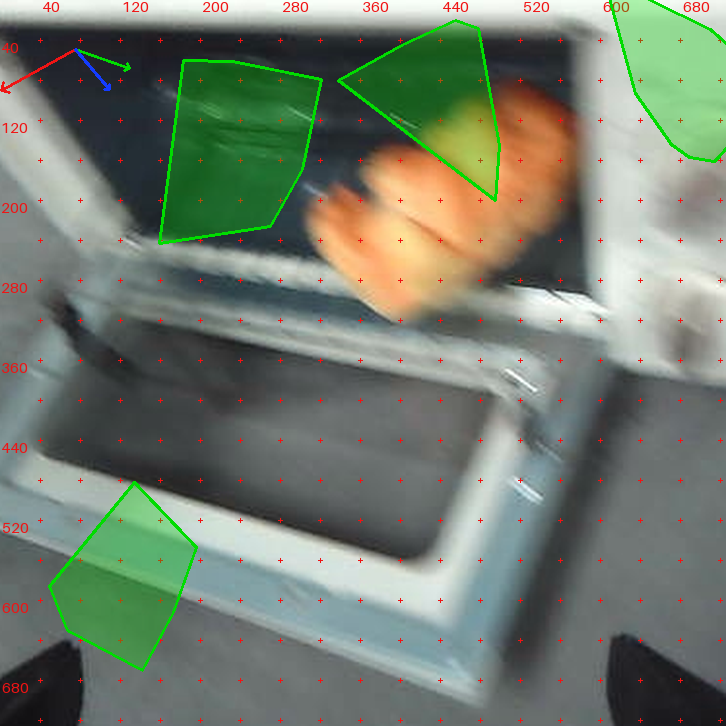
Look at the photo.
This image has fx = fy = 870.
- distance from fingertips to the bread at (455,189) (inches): 9.5
